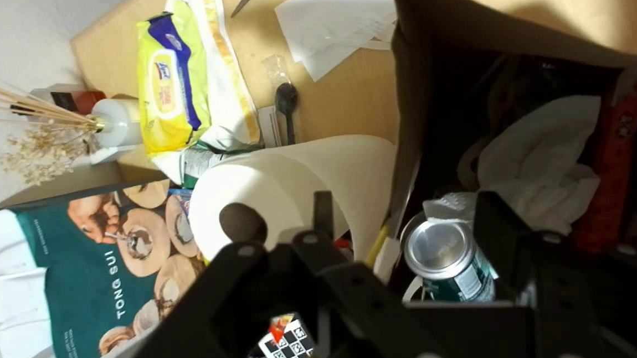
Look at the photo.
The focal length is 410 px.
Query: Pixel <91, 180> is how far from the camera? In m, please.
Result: about 0.72 meters
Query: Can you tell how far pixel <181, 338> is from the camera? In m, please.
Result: about 0.09 meters
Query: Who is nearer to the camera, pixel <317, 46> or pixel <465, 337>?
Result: pixel <465, 337>
